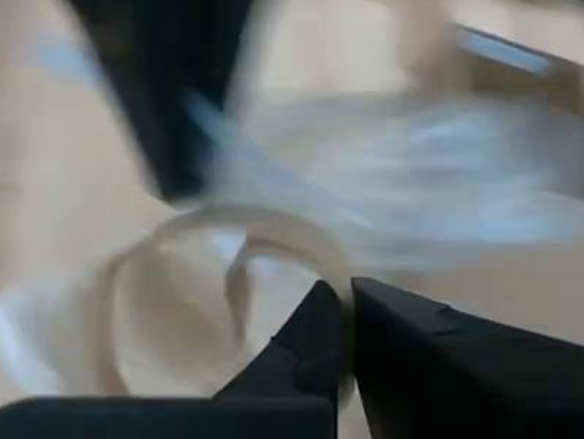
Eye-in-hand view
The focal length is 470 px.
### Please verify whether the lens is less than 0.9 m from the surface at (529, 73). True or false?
True

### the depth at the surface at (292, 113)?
Approx. 0.294 m

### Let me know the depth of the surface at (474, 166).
Approx. 0.313 m

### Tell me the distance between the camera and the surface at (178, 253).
Approx. 0.241 m

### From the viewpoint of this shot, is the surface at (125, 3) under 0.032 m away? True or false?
False

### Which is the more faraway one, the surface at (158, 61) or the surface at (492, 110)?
The surface at (492, 110)

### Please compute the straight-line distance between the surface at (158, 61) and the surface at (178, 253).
Approx. 0.164 m

